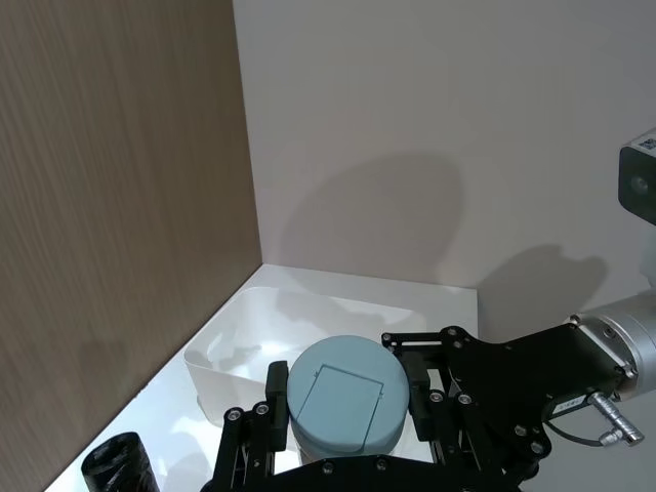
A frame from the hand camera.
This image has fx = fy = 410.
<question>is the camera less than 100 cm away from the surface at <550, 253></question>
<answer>yes</answer>
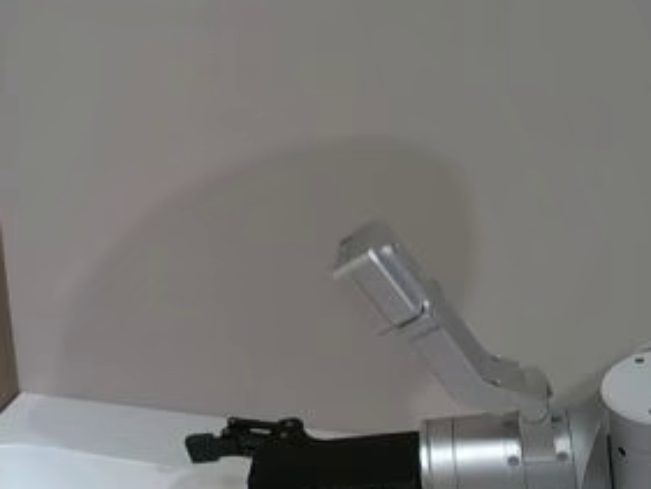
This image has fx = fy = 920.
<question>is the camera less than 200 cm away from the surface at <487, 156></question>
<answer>yes</answer>
